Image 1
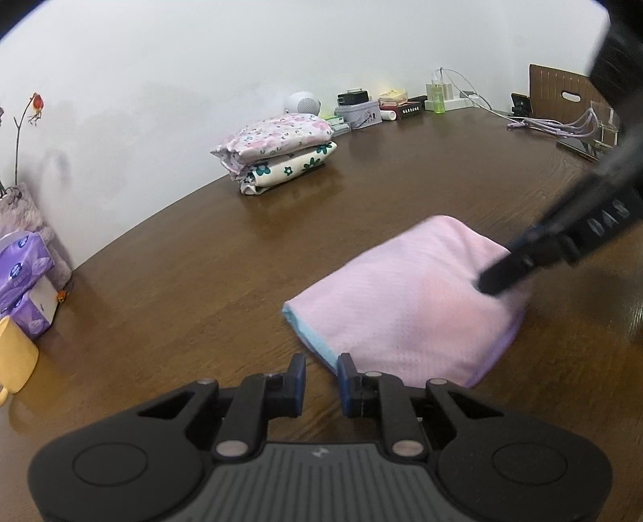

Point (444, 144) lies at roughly 470 mm from the camera.
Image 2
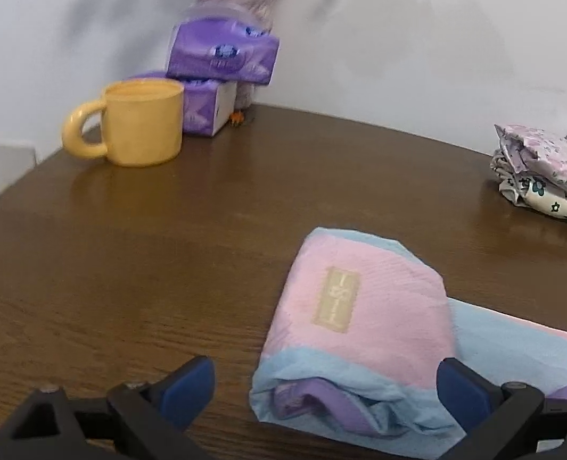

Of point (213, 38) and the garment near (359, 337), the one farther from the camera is point (213, 38).
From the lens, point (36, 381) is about 179 mm away.
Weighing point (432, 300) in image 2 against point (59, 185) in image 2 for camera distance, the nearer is point (432, 300) in image 2.
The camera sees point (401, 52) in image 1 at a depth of 689 mm.
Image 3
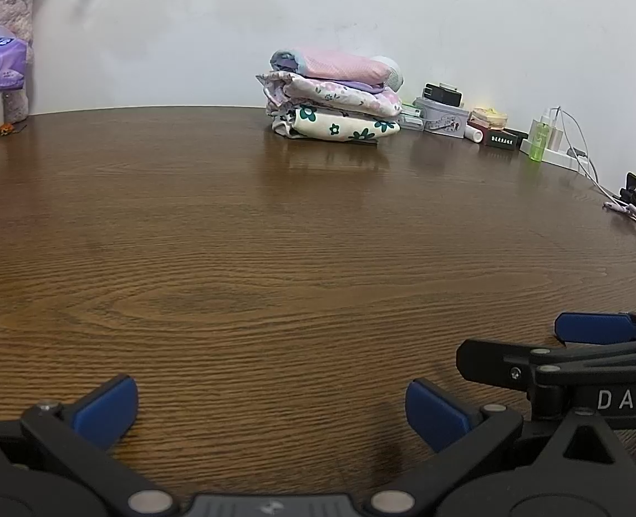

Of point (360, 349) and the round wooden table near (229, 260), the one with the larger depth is the round wooden table near (229, 260).
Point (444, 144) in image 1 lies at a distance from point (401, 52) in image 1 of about 529 mm.
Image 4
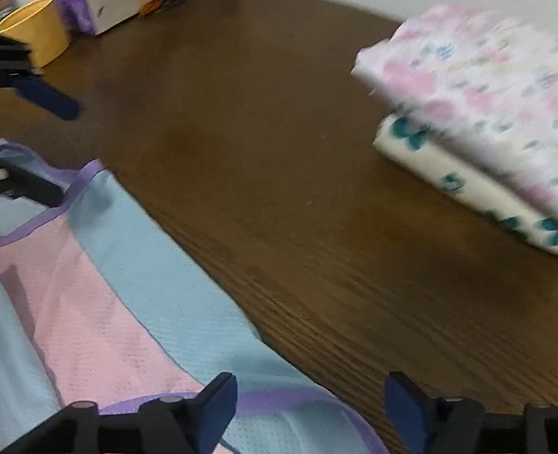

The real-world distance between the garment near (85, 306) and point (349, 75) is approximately 292 mm.
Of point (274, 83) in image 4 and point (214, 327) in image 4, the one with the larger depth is point (274, 83) in image 4.
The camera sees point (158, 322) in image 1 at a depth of 270 mm.
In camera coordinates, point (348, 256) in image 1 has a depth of 275 mm.
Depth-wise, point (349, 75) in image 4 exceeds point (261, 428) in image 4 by 177 mm.
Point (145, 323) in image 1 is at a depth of 276 mm.
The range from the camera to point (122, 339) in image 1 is 266 mm.
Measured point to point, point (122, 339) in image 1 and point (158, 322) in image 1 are 53 mm apart.
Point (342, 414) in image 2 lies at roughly 162 mm from the camera.
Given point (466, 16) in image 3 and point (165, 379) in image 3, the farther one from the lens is point (466, 16) in image 3.
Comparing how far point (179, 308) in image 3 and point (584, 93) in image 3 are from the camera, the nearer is point (179, 308) in image 3.
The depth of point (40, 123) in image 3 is 502 mm.
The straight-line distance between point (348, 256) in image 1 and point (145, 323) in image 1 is 222 mm.
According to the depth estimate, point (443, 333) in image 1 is 159 mm from the camera.
